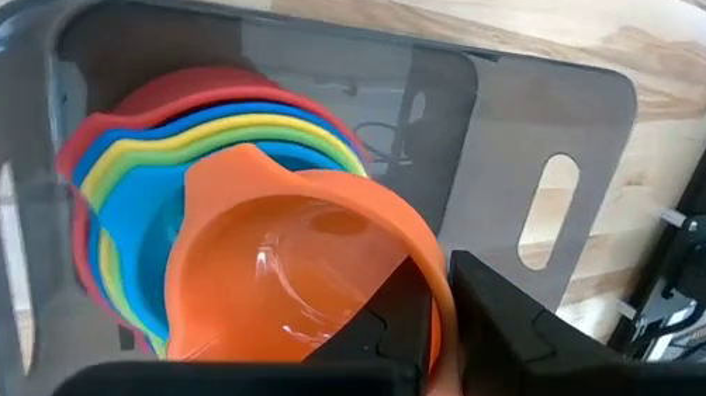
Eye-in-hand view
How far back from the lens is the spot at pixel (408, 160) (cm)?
About 23.1 centimetres.

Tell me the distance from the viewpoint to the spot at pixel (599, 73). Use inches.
I'd estimate 10.8 inches.

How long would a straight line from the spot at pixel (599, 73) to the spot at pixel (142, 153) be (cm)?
Straight line: 27.6 centimetres.

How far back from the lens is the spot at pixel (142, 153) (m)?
It's 0.100 metres away.

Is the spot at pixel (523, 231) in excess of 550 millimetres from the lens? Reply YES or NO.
NO

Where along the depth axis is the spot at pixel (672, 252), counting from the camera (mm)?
The spot at pixel (672, 252) sits about 386 millimetres away.

